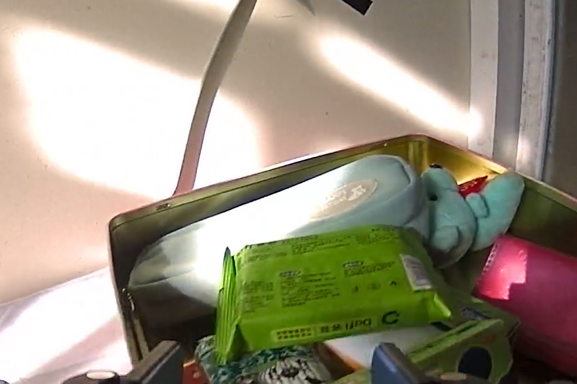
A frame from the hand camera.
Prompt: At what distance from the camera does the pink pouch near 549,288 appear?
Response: The pink pouch near 549,288 sits about 27.4 cm away.

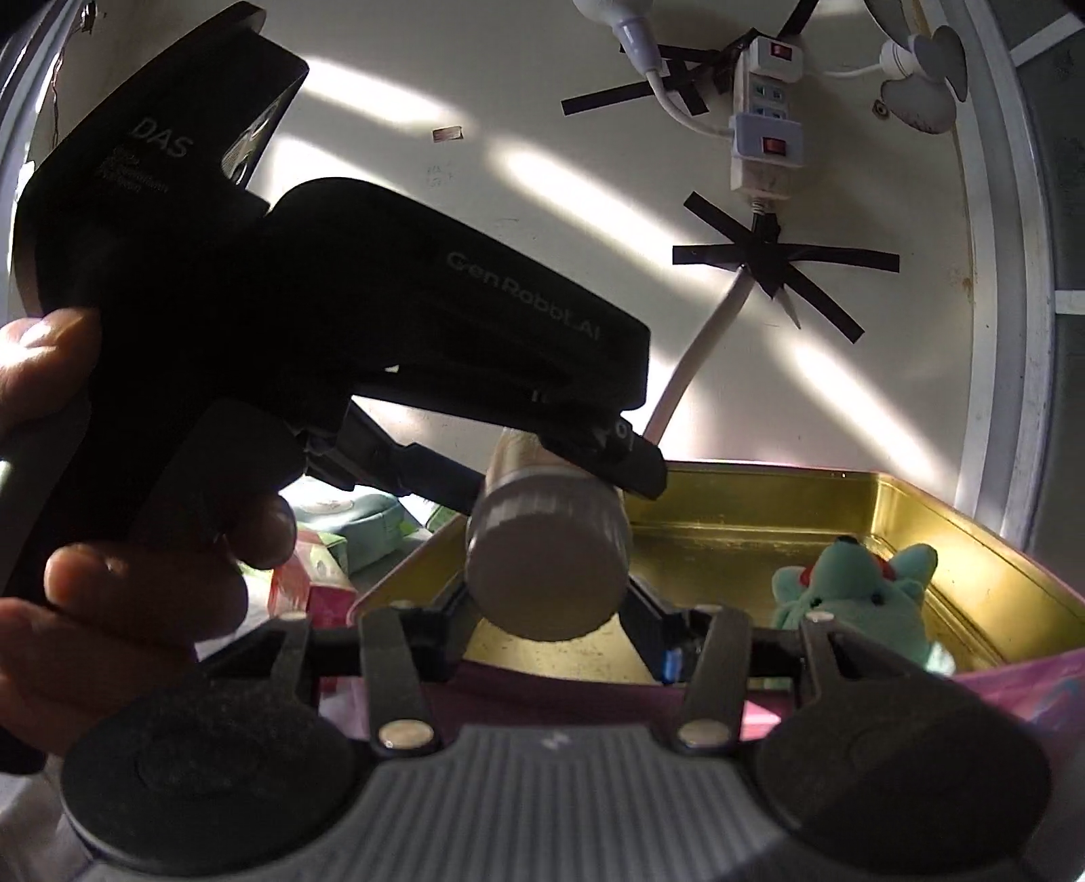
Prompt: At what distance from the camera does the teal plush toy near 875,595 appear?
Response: The teal plush toy near 875,595 sits about 18.0 cm away.

